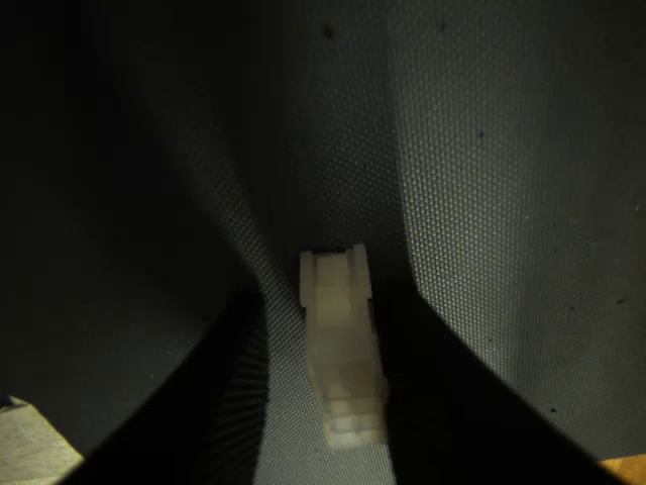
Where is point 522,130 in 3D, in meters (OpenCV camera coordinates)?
(0.037, -0.021, 0.115)

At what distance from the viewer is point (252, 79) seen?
0.104 metres

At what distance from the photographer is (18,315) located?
131 millimetres

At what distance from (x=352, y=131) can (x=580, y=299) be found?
2.80 inches

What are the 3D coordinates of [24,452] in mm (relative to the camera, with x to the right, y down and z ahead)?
(-76, 53, 156)

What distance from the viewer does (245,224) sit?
0.401ft

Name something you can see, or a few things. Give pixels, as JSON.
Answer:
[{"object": "white terminal", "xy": [342, 353]}]

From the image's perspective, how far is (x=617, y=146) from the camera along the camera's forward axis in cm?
11.9

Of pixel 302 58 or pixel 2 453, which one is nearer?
pixel 302 58

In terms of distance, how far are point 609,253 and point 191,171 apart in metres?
0.091

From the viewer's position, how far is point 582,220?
130mm

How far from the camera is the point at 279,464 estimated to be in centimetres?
17.0

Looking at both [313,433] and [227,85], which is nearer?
[227,85]

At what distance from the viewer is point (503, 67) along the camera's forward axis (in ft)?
0.352

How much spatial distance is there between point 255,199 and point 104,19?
40mm

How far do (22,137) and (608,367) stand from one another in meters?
0.144

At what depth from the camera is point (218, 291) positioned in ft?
0.431

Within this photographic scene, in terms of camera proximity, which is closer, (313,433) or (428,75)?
(428,75)
